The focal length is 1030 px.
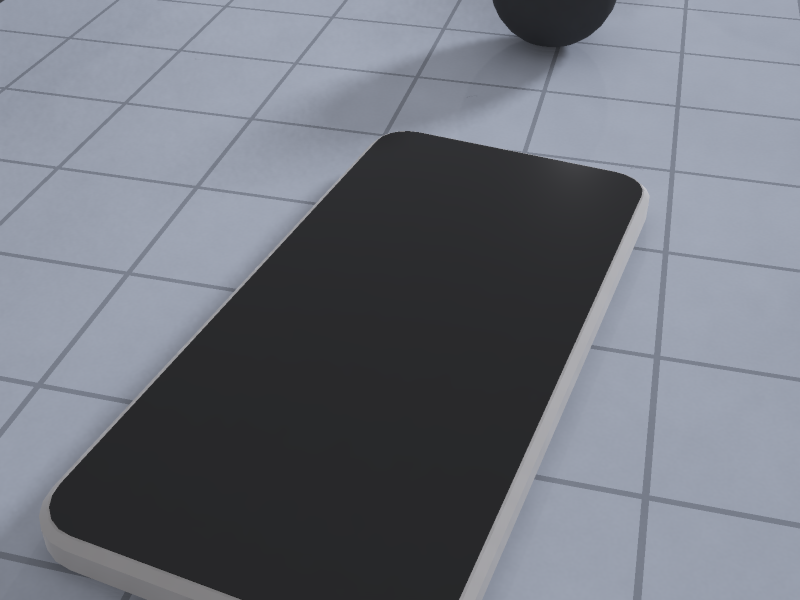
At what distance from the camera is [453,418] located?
194 millimetres

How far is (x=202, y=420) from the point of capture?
193mm

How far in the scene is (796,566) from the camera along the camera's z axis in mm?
177

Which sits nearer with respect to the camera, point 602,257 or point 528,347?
point 528,347

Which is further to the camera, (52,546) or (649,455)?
(649,455)

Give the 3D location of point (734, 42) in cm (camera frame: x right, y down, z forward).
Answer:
(11.5, -8.9, 35.6)

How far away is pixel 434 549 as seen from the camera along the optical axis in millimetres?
169

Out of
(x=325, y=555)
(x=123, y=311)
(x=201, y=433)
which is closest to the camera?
(x=325, y=555)

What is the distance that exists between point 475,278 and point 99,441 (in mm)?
88

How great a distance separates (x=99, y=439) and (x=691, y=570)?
10.7cm

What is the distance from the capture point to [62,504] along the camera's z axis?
176 mm

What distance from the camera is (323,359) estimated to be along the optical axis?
0.21m

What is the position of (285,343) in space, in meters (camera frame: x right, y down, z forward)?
(-0.023, 0.009, 0.211)

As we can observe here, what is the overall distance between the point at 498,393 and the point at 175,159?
0.440 feet

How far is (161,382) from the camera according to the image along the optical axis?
202mm

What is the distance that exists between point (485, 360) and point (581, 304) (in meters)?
0.03

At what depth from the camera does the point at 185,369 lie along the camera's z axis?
205 mm
